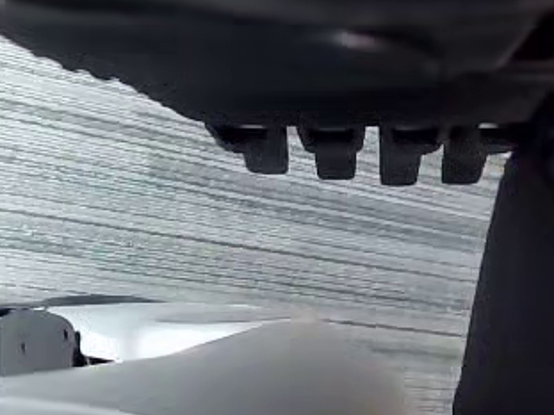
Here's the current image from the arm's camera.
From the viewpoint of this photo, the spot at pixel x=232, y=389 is 9.3cm away.
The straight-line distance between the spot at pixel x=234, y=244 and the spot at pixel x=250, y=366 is 41.6cm.
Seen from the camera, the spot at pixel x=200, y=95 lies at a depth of 7.1cm.
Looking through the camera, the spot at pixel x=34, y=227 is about 49.9cm away.
